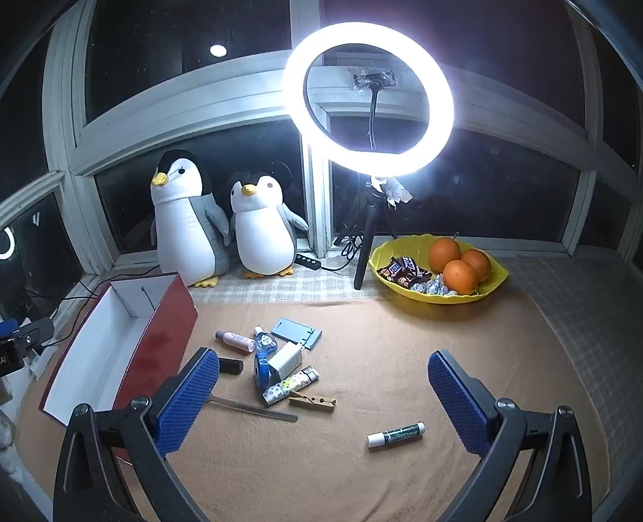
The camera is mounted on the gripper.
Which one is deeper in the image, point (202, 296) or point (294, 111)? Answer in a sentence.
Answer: I'd go with point (202, 296).
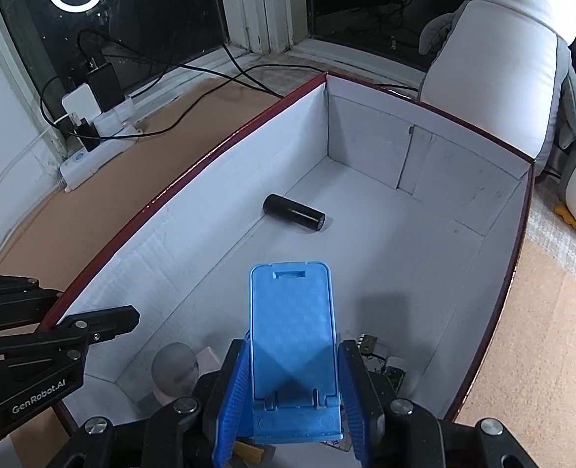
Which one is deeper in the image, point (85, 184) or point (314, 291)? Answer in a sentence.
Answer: I'd go with point (85, 184).
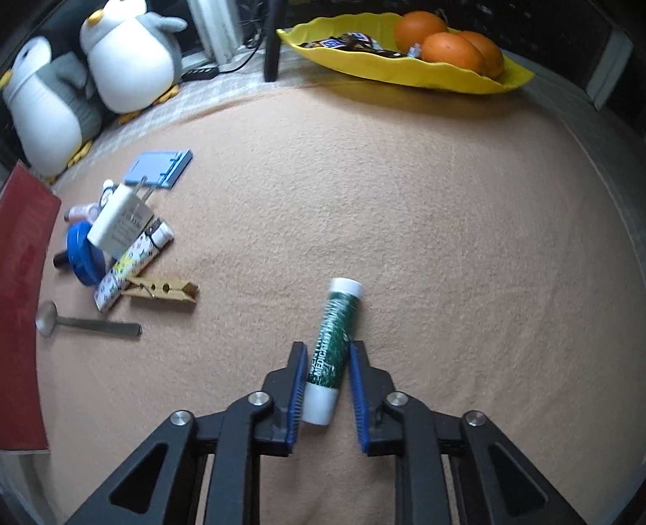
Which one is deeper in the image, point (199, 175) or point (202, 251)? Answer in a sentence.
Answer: I'd go with point (199, 175).
